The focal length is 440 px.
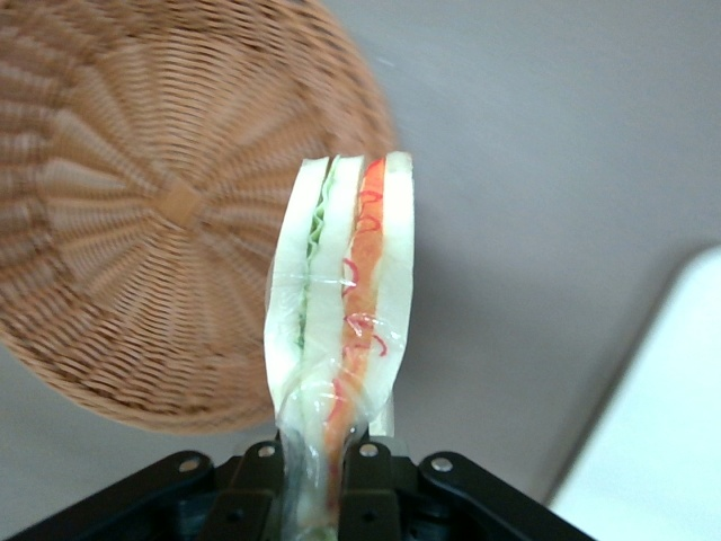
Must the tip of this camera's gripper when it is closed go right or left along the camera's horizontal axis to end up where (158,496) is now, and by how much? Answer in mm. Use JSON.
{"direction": "left", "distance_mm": 34}

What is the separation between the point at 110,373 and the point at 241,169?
16.7 centimetres

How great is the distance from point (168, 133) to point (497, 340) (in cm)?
26.5

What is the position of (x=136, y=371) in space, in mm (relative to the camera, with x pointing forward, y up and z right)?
(307, -67, -160)

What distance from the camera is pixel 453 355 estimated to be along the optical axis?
1.023 feet

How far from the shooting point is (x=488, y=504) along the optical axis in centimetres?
9.4

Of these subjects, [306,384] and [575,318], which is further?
[575,318]

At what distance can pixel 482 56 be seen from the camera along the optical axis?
0.270 m

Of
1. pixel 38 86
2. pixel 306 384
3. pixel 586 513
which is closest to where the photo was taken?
pixel 306 384

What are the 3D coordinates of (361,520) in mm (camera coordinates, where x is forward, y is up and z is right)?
(85, -47, 0)

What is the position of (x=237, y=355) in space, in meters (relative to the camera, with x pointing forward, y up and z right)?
(0.311, -0.056, -0.090)

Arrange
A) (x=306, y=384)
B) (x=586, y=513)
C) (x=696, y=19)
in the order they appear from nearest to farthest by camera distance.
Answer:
(x=306, y=384) → (x=696, y=19) → (x=586, y=513)

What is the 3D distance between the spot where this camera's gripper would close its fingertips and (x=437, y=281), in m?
0.160

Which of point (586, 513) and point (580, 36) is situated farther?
point (586, 513)

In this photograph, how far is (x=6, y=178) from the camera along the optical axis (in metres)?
0.292

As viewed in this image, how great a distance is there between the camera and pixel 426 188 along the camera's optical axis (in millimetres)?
290

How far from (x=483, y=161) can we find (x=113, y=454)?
1.225ft

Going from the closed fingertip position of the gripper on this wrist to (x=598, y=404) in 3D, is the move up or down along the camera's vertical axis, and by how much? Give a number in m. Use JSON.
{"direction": "down", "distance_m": 0.038}

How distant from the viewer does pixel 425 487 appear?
0.106 m

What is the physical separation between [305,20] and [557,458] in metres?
0.330

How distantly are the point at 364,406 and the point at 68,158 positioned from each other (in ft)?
0.961

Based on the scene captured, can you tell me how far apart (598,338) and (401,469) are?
237 mm

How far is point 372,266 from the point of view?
15.1 centimetres

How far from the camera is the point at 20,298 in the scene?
11.67 inches

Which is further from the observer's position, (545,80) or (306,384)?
(545,80)

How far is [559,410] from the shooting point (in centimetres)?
31.1

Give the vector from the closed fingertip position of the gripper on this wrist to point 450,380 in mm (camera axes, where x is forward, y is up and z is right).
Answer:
(153, -23, 75)
